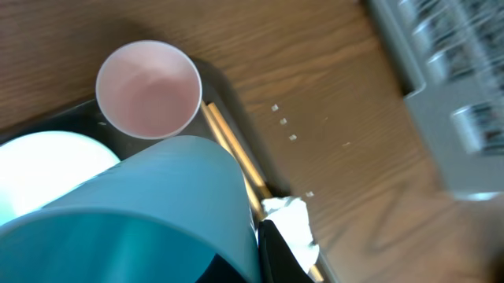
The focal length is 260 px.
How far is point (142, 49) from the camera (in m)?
0.199
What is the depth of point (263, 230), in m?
0.083
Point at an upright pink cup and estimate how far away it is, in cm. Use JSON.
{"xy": [148, 89], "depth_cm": 26.4}
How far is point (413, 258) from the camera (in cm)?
33.9
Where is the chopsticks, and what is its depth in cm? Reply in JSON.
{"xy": [235, 153], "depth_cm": 28.5}
